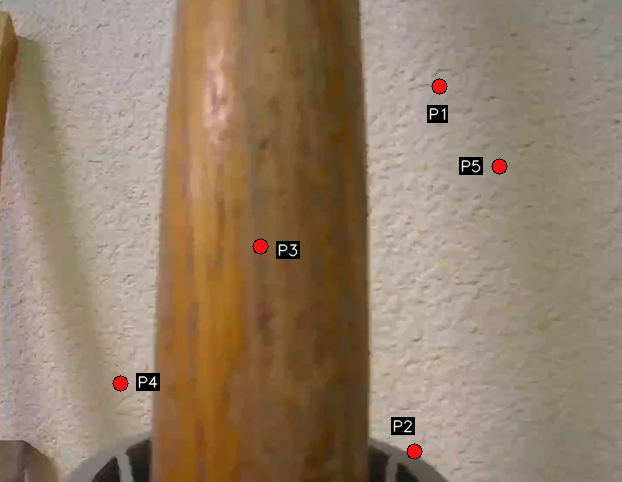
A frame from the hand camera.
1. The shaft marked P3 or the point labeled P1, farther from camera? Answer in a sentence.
The point labeled P1 is deeper.
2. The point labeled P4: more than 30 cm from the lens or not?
Nope
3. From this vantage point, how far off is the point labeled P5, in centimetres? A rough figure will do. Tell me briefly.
Looks like 16 cm.
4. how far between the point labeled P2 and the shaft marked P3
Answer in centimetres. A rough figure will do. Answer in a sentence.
The distance is about 14 cm.
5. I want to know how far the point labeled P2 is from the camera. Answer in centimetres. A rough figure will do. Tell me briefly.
Approximately 16 cm.
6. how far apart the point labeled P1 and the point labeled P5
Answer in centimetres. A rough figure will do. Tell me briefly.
Roughly 4 cm.
